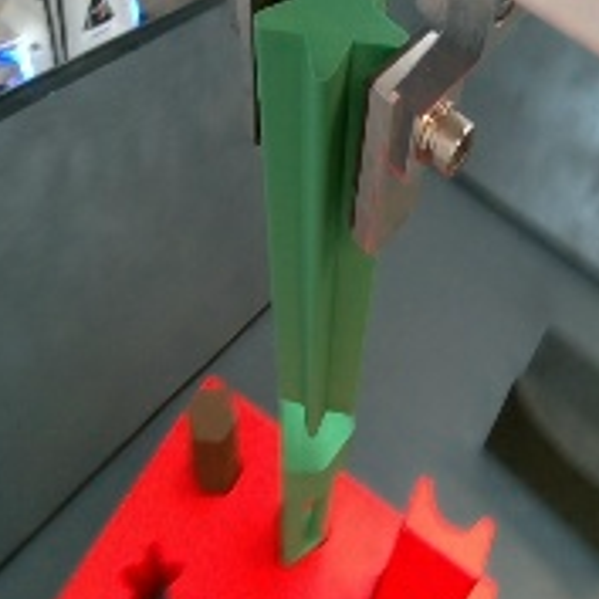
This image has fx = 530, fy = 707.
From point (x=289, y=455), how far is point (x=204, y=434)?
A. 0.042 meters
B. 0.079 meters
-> B. 0.079 meters
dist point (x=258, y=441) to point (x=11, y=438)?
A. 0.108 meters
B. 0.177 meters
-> B. 0.177 meters
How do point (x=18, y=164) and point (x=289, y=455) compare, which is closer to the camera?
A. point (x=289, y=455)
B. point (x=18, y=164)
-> A. point (x=289, y=455)
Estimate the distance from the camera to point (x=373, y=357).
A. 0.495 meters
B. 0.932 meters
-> A. 0.495 meters
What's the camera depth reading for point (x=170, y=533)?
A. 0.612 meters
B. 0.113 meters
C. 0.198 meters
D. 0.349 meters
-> D. 0.349 meters
